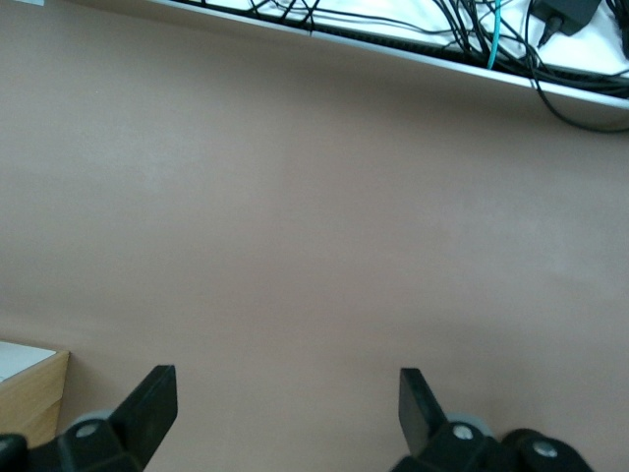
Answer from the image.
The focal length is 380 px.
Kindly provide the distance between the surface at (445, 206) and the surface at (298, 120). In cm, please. around 27.0 centimeters
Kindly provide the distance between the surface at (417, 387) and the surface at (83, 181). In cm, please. around 61.4 centimeters
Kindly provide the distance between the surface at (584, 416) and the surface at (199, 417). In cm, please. around 63.1 centimeters
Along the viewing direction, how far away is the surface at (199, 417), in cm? around 59.9 centimeters
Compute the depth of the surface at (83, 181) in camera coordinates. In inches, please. around 22.8 inches
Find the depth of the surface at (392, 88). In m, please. around 0.595 meters
